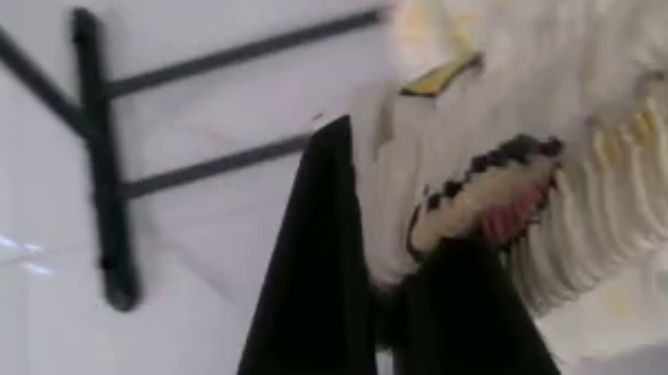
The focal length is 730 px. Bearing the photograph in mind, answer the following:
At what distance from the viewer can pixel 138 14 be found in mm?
962

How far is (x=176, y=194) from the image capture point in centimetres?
86.4

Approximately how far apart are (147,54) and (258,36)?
0.150 metres

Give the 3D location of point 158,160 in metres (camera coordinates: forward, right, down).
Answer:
(0.882, -0.218, -0.033)

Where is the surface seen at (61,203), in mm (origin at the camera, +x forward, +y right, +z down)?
(872, -337, 20)

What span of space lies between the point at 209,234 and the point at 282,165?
0.120m

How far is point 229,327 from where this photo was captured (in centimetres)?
80.6

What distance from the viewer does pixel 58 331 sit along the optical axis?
819 millimetres

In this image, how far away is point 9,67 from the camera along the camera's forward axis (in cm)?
67.4

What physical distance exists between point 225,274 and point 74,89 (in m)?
0.328

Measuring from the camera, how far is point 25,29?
96.8 cm

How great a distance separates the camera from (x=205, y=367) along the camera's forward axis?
0.793 metres

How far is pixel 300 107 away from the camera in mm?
893

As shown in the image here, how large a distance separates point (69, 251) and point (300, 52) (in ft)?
1.239

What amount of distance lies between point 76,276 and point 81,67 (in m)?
0.269

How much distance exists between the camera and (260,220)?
0.845 m

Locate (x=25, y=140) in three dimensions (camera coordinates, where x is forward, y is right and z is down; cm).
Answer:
(90.5, -39.7, -6.0)
